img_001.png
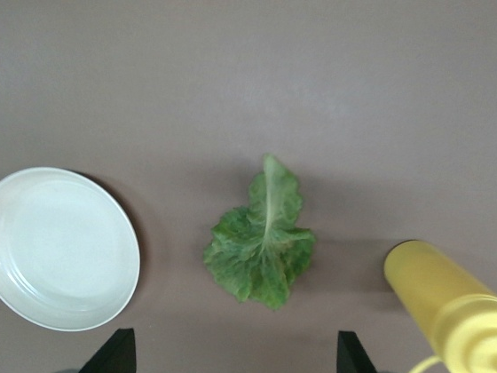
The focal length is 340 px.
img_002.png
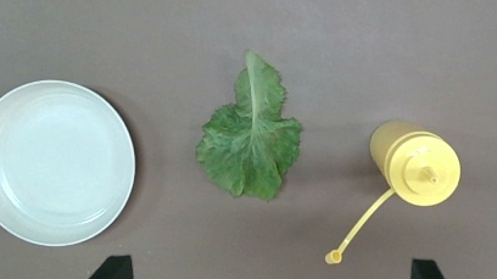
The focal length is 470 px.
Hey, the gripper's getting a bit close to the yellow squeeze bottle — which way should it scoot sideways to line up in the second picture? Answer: right
